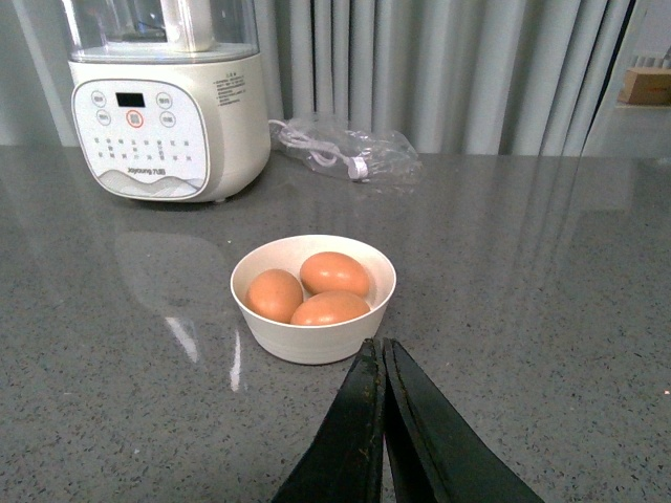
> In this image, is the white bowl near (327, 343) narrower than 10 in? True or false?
true
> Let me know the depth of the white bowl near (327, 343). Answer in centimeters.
26.7 cm
